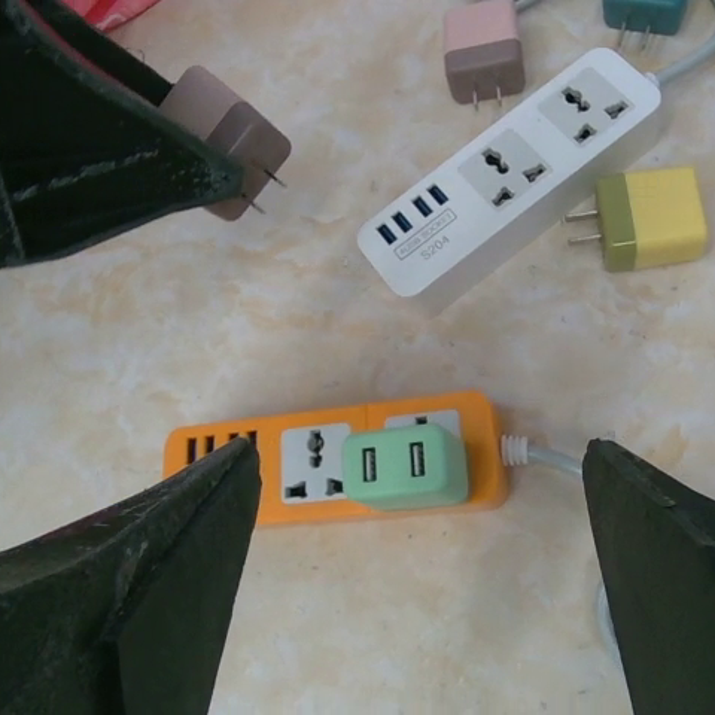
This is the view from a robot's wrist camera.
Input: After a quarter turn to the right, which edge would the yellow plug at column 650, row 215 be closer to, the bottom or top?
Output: bottom
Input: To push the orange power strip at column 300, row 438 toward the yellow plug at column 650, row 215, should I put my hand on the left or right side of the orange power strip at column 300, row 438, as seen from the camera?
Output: left
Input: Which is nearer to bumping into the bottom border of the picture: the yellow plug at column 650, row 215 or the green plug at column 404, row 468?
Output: the green plug
